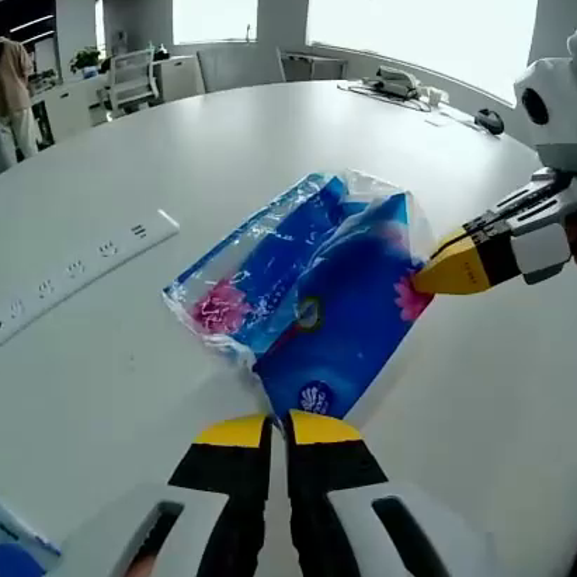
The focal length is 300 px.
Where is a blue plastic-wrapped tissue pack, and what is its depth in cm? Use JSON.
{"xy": [302, 295], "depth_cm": 13.7}
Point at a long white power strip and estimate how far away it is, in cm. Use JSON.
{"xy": [136, 236], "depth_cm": 30.0}
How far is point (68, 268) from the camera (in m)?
0.261
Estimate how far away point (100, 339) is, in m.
0.212
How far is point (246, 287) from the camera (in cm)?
14.1
